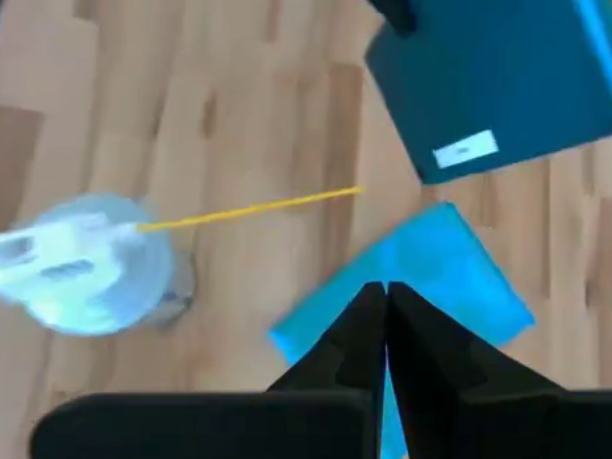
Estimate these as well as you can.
Operator: Range to pixel (121, 79)? Answer in centimeters.
Robot: Approximately 39.2 cm
Operator: Depth-wise, which is further back, pixel (538, 271) or pixel (307, 324)?
Robot: Pixel (538, 271)
Operator: Pixel (91, 150) closer than pixel (438, 63)?
Robot: No
Operator: What's the distance to pixel (287, 83) from the camera position? Answer in centimeters.
Robot: Approximately 41.8 cm
Operator: How far are pixel (66, 153) and pixel (538, 271) from each other? Answer in centimeters.
Robot: Approximately 46.1 cm
Operator: Please give distance of pixel (91, 150) from pixel (121, 79). Answer in centimeters.
Robot: Approximately 7.0 cm
Operator: Give me the depth of pixel (66, 153). Answer in centimeters.
Robot: Approximately 37.4 cm
